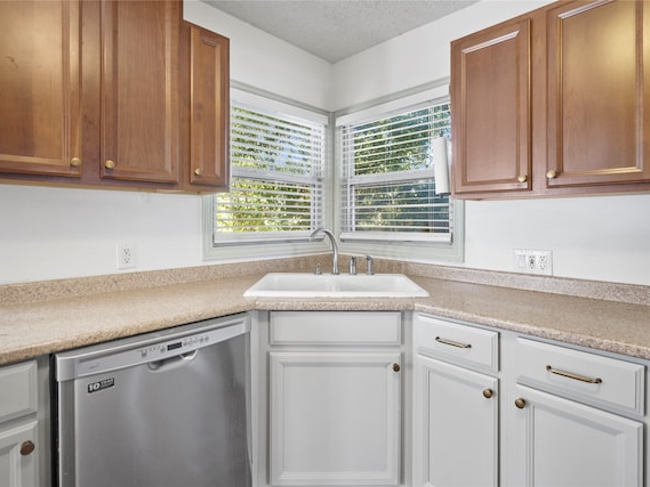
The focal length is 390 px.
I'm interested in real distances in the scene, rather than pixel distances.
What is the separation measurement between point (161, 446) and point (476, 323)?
1.16 m

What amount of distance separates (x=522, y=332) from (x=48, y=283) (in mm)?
1819

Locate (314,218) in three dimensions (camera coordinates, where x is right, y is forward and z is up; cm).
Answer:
(-7, 278, 18)

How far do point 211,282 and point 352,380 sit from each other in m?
0.94

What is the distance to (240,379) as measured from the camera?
1.56m

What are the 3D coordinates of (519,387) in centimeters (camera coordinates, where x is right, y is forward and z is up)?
(65, 131, -48)

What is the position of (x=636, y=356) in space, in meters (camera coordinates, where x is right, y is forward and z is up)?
(0.85, 1.05, -0.31)

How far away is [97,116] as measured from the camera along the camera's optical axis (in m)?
1.43

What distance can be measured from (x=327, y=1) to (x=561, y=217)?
1.61m

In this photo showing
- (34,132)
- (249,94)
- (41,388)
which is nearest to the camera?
(41,388)

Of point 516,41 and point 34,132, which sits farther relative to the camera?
point 516,41

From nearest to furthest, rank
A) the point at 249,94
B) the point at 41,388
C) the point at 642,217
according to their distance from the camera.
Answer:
the point at 41,388 → the point at 642,217 → the point at 249,94

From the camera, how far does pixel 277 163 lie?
2523mm

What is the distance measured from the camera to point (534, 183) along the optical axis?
5.02 ft

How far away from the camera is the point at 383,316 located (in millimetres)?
1606

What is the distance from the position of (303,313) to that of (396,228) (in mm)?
1093

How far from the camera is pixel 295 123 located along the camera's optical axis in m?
2.63

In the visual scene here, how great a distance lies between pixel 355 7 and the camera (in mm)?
2116

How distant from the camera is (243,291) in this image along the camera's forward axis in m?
1.84

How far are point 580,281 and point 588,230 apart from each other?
0.22 metres

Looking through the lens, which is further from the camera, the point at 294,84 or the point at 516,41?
the point at 294,84

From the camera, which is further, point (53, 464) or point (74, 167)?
point (74, 167)

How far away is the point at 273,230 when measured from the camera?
8.29 ft
